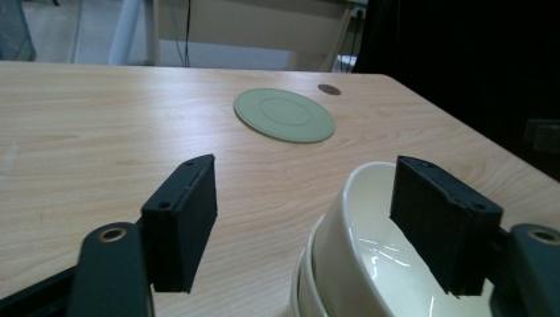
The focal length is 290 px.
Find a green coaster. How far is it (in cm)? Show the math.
Pixel: (276, 111)
Opposite edges: (234, 103), (332, 127)
Apparent size = sqrt((332 - 234)^2 + (127 - 103)^2) = 101 px
Real size ≈ 15.6 cm
Distance = focal length * real size / apparent size = 290 * 15.6 / 101 = 44.8 cm
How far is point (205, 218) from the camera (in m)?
0.09
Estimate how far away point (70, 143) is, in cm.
29.8
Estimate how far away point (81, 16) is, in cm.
233.7
